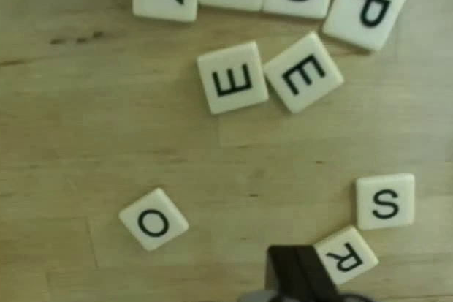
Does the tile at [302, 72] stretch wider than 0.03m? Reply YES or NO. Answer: NO
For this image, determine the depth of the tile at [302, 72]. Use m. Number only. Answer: 0.163
